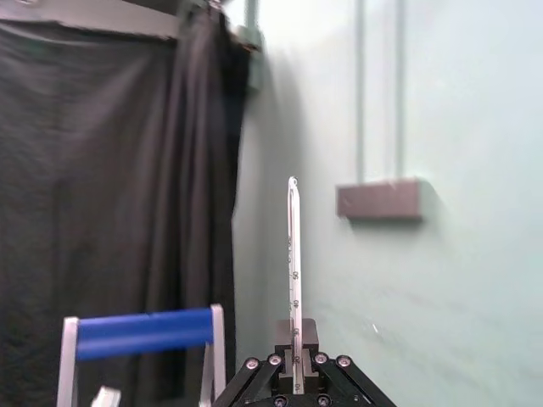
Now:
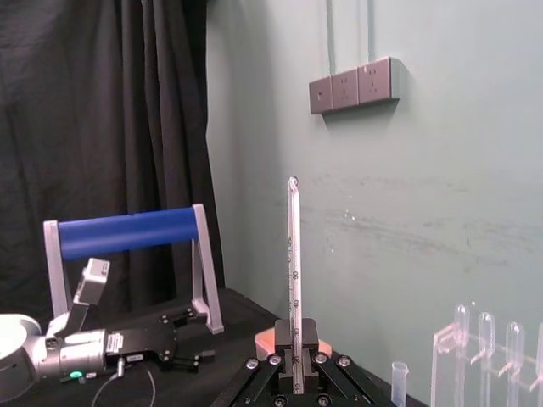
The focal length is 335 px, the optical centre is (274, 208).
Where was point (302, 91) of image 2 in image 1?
[329, 192]
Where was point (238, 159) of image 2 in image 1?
[262, 244]
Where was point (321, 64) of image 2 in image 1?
[351, 170]
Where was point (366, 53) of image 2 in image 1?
[394, 169]
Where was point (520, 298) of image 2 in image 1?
out of view
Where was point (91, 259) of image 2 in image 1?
[102, 390]
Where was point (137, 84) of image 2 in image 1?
[174, 170]
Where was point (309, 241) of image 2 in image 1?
[327, 342]
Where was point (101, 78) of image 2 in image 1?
[143, 161]
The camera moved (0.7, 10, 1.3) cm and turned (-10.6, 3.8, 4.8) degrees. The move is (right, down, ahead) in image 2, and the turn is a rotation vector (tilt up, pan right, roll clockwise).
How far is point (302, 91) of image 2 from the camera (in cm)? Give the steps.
Same point in image 1: (329, 192)
Lens distortion: small
Corrected for the turn = (329, 192) rotated by (10.6, -3.8, -4.8) degrees = (303, 125)
Parallax in y = 125 - 91 = 34 px
Pixels from centre = 125 - 208 = -83 px
Depth = (focal length * move down - pixels from centre * move ahead) / parallax = (335 * 10 - (-83) * 1.3) / 34 = (3350 - (-107.9)) / 34 = 3457.9 / 34 = 101.7 cm
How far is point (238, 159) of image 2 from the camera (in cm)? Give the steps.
Same point in image 1: (262, 244)
Lens distortion: small
Corrected for the turn = (262, 244) rotated by (10.6, -3.8, -4.8) degrees = (240, 184)
Parallax in y = 184 - 159 = 25 px
Pixels from centre = 184 - 208 = -24 px
Depth = (focal length * move down - pixels from centre * move ahead) / parallax = (335 * 10 - (-24) * 1.3) / 25 = (3350 - (-31.2)) / 25 = 3381.2 / 25 = 135.2 cm
